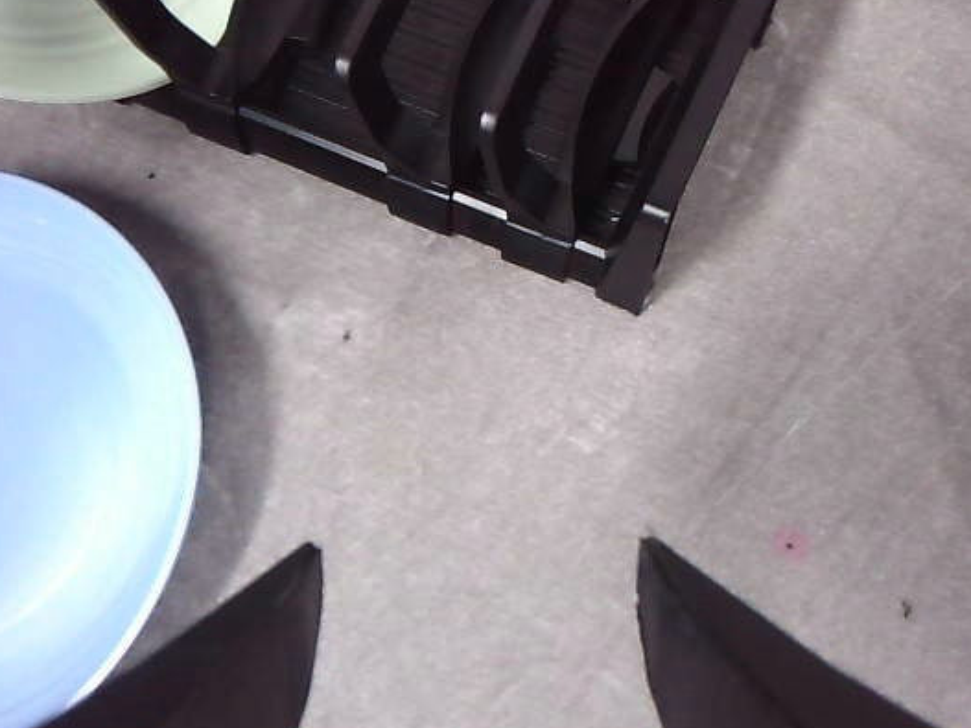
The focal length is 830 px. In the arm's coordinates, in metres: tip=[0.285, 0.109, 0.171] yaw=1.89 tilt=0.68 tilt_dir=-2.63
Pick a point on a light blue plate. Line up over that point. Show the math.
Light blue plate: at (37, 399)
Where the gripper would land: (543, 598)
Error right in the picture ≈ -0.173 m
Error up in the picture ≈ 0.064 m
Picture right, in the arm's axes = (cos(yaw), sin(yaw)) = (cos(1.89), sin(1.89)) = (-0.314, 0.949)
Picture up, in the arm's axes = (-sin(yaw), cos(yaw)) = (-0.949, -0.314)
Move = error right × picture right + error up × picture up = -0.173 × (-0.314, 0.949) + 0.064 × (-0.949, -0.314) = (-0.006, -0.184) m
Goal = tip + move = (0.285, 0.109) + (-0.006, -0.184) = (0.279, -0.075) m
Length of the move = √((-0.006)² + (-0.184)²) = 0.184 m
Lined up before the move (within 0.02 m)? 0.184 ≥ 0.02, so no
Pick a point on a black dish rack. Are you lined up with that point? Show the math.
Black dish rack: at (516, 87)
Where the gripper would land: (543, 598)
Error right in the picture ≈ 0.000 m
Error up in the picture ≈ 0.126 m
Picture right, in the arm's axes = (cos(yaw), sin(yaw)) = (cos(1.89), sin(1.89)) = (-0.314, 0.949)
Picture up, in the arm's axes = (-sin(yaw), cos(yaw)) = (-0.949, -0.314)
Move = error right × picture right + error up × picture up = 0.000 × (-0.314, 0.949) + 0.126 × (-0.949, -0.314) = (-0.120, -0.040) m
Goal = tip + move = (0.285, 0.109) + (-0.120, -0.040) = (0.165, 0.069) m
Length of the move = √((-0.120)² + (-0.040)²) = 0.126 m
Lined up (within 0.02 m)? 0.126 ≥ 0.02, so no
